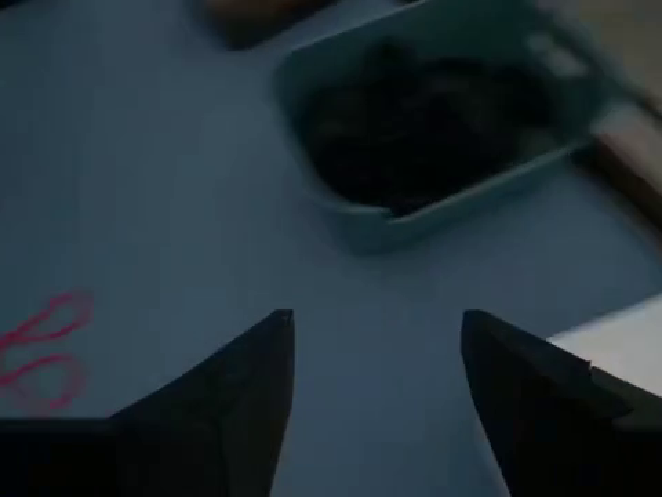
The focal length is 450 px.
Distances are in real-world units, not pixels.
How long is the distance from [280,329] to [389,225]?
0.181 meters

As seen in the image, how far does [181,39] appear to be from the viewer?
17.72 inches

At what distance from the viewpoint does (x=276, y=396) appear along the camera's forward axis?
0.086m

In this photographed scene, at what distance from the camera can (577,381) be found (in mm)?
68

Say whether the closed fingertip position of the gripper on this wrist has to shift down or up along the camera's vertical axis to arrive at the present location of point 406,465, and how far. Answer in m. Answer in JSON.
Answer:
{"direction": "down", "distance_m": 0.103}

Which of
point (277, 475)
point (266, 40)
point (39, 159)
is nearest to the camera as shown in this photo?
point (277, 475)

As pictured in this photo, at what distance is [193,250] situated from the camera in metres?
0.332

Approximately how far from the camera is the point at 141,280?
0.325 metres

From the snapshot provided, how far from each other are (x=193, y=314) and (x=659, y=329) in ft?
0.872

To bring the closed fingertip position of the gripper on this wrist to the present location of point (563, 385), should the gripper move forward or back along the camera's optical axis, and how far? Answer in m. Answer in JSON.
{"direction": "back", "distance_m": 0.042}

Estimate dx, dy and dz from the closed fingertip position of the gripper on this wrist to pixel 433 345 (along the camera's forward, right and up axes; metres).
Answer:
(0.172, 0.052, -0.042)

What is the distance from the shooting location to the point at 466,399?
26.4 cm

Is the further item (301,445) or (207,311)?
(207,311)

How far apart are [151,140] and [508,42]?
0.300 metres

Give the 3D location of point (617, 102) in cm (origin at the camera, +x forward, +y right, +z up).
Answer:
(26.1, 17.0, 8.6)

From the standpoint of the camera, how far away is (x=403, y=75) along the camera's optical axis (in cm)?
32.1

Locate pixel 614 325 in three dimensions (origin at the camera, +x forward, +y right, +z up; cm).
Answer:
(19.7, 12.7, -3.4)

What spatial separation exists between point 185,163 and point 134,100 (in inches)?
3.89

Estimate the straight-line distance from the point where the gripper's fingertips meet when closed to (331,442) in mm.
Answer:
179

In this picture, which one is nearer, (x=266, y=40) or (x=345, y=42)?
(x=345, y=42)

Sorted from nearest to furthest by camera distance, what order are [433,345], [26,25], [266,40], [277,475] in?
[277,475] → [433,345] → [266,40] → [26,25]

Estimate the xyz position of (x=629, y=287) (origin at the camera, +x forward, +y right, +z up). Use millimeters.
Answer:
(285, 194, -26)

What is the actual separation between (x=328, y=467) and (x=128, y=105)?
13.82 inches

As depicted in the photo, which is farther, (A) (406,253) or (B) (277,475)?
(A) (406,253)

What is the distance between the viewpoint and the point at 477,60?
344 millimetres

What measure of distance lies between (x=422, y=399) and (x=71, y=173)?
333 mm

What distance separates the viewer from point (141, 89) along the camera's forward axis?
1.380 ft
